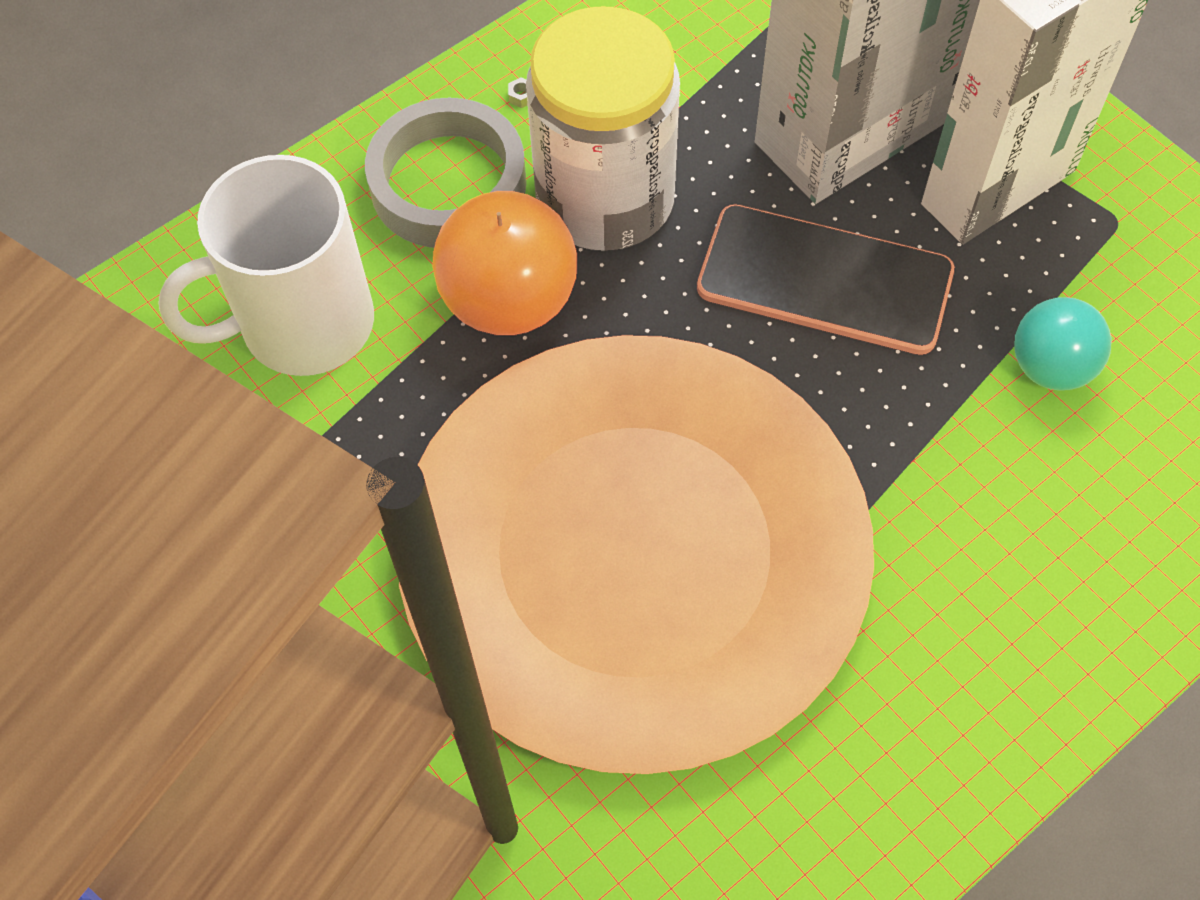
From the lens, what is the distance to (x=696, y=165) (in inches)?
37.44

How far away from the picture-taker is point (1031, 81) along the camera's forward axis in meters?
0.798

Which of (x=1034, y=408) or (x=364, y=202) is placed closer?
(x=1034, y=408)

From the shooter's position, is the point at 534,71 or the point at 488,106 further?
the point at 488,106

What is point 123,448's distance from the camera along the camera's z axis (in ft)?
1.356

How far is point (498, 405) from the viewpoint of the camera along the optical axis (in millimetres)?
858

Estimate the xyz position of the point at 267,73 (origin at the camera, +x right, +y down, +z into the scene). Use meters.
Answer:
(-0.426, -0.482, 1.928)

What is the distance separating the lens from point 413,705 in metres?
0.579

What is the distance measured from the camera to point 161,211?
1.831 meters

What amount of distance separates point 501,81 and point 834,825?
0.519m

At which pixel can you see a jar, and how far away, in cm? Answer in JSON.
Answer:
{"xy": [604, 125], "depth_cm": 81.7}

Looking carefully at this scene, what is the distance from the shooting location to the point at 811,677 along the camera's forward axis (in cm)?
78.1

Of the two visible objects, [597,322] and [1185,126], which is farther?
[1185,126]

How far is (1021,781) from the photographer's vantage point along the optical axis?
2.526ft

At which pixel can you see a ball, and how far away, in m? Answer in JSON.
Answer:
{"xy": [1063, 343], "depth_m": 0.831}

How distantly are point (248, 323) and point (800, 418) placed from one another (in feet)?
1.035

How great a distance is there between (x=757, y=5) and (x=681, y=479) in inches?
14.25

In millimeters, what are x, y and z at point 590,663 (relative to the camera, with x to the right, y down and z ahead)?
(-5, 113, 797)

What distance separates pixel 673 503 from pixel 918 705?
0.561 feet
